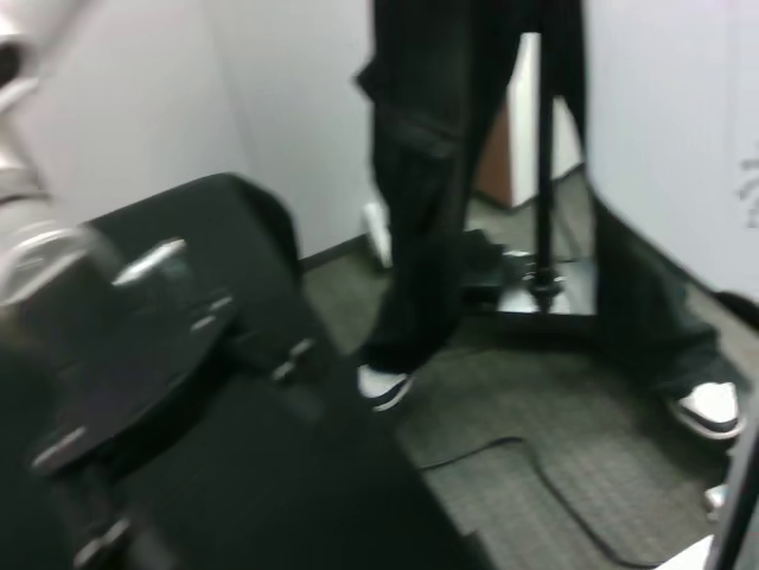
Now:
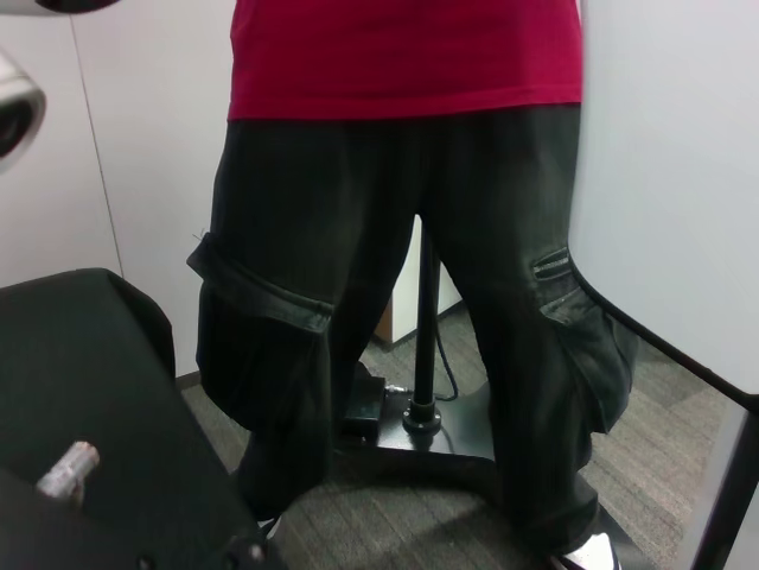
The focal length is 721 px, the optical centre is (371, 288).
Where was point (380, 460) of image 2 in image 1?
[502, 323]
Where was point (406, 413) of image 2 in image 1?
[525, 278]
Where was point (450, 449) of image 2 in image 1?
[571, 310]
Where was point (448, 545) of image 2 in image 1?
[572, 399]
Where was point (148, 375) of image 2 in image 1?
[271, 273]
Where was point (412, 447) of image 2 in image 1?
[532, 309]
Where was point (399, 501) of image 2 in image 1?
[522, 360]
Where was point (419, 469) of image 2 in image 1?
[542, 331]
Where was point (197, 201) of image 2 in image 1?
[309, 88]
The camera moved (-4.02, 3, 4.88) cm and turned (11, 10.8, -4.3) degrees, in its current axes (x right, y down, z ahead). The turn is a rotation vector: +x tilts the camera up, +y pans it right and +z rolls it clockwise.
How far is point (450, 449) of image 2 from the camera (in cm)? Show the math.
In image 1: (571, 310)
Lens distortion: small
Without the rotation = (571, 310) rotated by (-11, -10.8, 4.3) degrees = (426, 458)
Parallax in x = 426 - 450 = -24 px
Pixels from centre = 426 - 371 = 55 px
Depth = (focal length * move right - pixels from centre * move ahead) / parallax = (721 * (-4.02) - 55 * 4.88) / (-24) = (-2898.42 - 268.4) / (-24) = -3166.82 / (-24) = 132.0 cm
